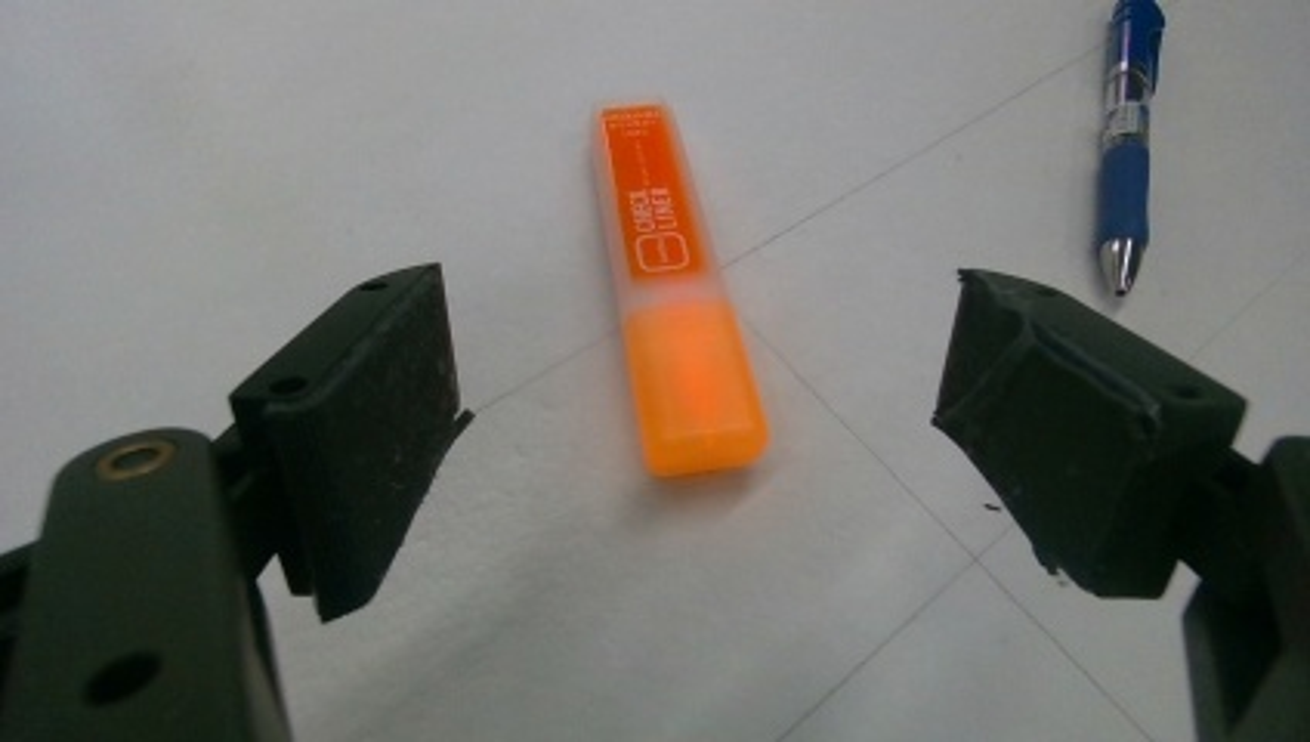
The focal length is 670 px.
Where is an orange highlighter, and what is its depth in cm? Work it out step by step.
Location: (675, 289)
Edges: (618, 299), (718, 280)
Size in pixels = √((718 - 618)² + (299 - 280)²) = 102 px
Real size ≈ 2.4 cm
Distance = focal length · real size / size in pixels = 670 · 2.4 / 102 = 15.8 cm
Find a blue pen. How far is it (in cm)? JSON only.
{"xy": [1126, 143], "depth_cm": 19.6}
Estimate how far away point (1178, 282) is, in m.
0.182
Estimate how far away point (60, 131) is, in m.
0.199
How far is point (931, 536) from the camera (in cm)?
14.4
